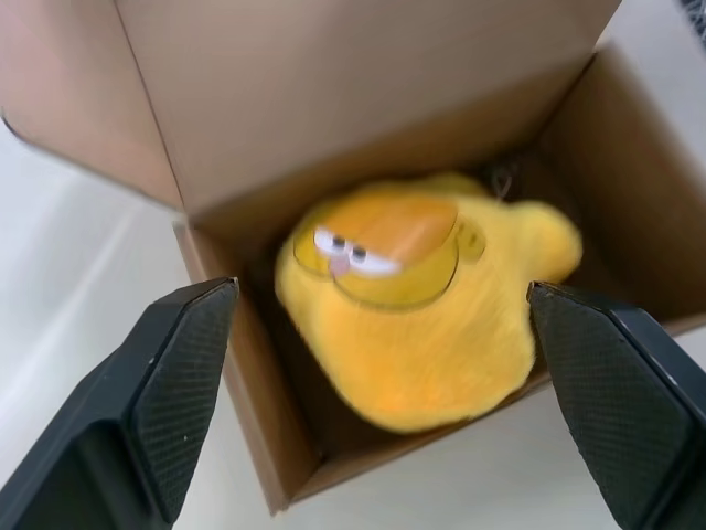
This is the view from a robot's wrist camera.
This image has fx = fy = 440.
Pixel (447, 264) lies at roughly 5 inches from the camera.
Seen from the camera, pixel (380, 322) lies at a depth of 5 inches.
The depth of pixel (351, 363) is 6 inches.
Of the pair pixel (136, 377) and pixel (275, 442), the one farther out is pixel (275, 442).
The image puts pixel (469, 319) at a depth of 5 inches.
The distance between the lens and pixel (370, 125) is 6 inches.
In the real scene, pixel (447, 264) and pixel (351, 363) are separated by 2 inches, point to point.
